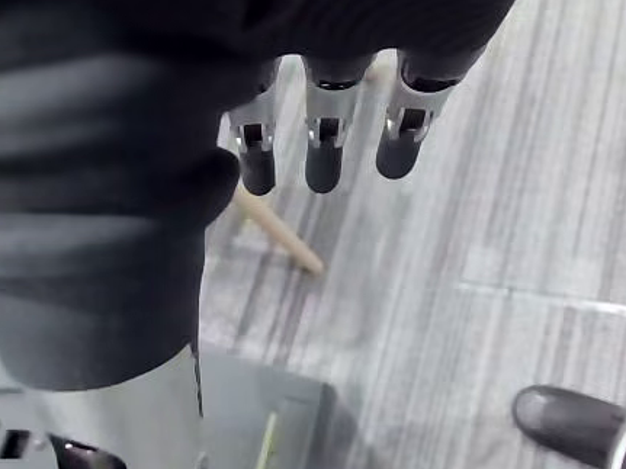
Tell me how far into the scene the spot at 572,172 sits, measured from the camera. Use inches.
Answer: 24.5 inches
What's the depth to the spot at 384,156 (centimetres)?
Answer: 17.0 centimetres
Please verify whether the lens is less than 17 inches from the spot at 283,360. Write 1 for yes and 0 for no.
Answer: 0
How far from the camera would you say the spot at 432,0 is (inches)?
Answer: 2.7 inches
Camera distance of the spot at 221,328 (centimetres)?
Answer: 75.4 centimetres
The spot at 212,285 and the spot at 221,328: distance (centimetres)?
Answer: 8.9 centimetres
